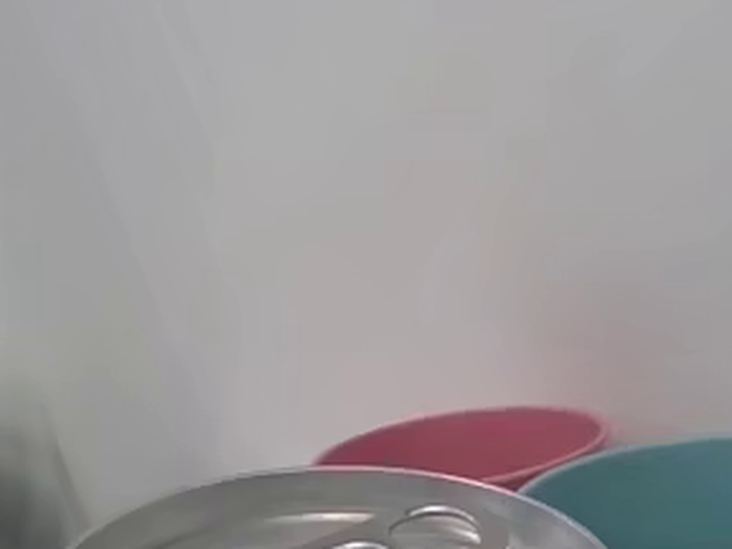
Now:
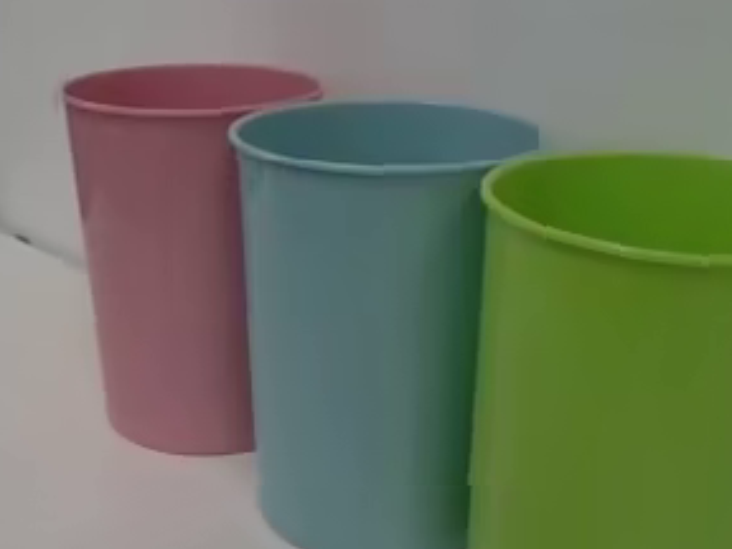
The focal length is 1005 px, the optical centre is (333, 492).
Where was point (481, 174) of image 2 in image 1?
out of view
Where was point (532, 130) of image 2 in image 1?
out of view
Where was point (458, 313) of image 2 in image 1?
out of view
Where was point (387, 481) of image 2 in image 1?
out of view
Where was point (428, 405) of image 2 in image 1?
out of view
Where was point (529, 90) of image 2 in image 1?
out of view
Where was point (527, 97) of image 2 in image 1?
out of view
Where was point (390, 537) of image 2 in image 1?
out of view
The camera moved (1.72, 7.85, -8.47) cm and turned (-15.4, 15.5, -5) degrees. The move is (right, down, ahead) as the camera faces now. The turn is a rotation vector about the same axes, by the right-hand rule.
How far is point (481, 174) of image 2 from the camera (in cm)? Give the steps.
Same point in image 1: out of view, so can't triangulate
Depth ≈ 44.7 cm
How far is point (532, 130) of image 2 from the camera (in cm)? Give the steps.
Same point in image 1: out of view, so can't triangulate
Depth ≈ 53.1 cm
